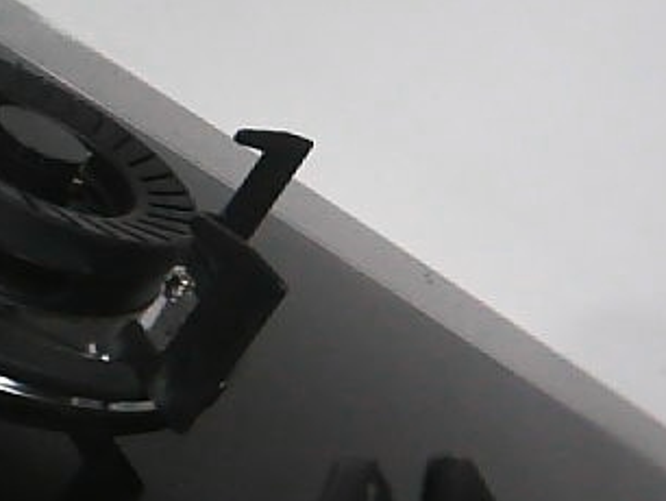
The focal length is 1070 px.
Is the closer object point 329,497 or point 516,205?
point 329,497

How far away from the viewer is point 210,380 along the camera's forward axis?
0.28 m

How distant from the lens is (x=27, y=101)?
14.32 inches

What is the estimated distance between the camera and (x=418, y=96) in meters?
0.59

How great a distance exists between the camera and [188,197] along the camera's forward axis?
1.199 feet

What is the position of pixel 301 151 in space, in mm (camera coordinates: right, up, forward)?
(-12, 37, 402)

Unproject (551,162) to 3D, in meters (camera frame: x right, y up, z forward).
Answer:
(0.124, 0.050, 0.598)

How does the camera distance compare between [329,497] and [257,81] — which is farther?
[257,81]

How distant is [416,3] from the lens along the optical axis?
1.888ft

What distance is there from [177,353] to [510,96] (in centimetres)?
34.9

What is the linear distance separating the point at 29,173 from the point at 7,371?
7.4 cm

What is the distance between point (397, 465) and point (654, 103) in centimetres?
30.4

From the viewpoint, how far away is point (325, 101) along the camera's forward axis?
596 mm

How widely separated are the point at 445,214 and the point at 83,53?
215 millimetres

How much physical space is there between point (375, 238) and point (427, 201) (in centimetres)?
3.7

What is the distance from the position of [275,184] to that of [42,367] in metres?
0.15

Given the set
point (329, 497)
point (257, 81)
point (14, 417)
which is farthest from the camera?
point (257, 81)

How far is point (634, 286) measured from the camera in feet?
2.03

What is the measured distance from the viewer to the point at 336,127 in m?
0.60

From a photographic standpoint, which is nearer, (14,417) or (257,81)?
(14,417)

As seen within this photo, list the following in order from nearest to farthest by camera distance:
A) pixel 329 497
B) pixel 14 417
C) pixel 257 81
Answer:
1. pixel 329 497
2. pixel 14 417
3. pixel 257 81

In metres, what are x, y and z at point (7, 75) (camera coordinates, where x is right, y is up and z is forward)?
(-0.111, 0.060, 0.377)

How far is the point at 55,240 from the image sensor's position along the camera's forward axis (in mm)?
294
